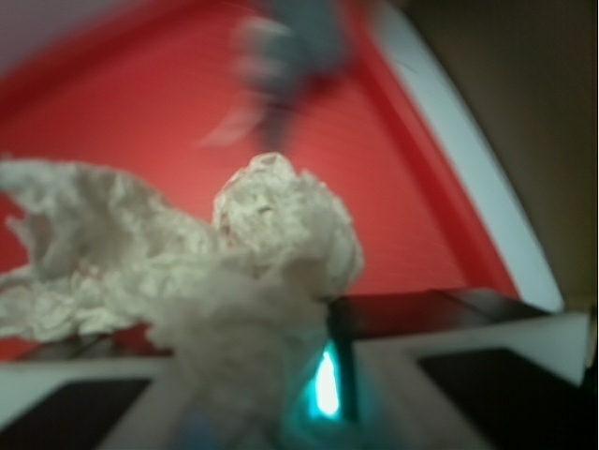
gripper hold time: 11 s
How far is the point at <299, 52> from me, looking through this camera? No need to be exact. Don't use digits.
Answer:
seventeen centimetres
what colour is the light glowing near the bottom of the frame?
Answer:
Cyan, nearly white in the middle
How distant is the point at <121, 146> from the red tray at <141, 121>? No need to be exact. Don't use digits.
Answer:
two centimetres
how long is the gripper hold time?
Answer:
11 s
distance from camera to the red tray at <141, 121>? No need to be exact. Don't use digits.
Answer:
eighteen centimetres
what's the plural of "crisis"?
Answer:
Crises
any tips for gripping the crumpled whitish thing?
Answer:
Grip gently, it looks soft and could tear
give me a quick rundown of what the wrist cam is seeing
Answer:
A crumpled, off-white piece of soft material is up close in front of the gripper, over a red tray-like surface. A blurry grey object sits further back, and a bright light shows near the gripper at the bottom. The whole image is fairly soft and blurry.
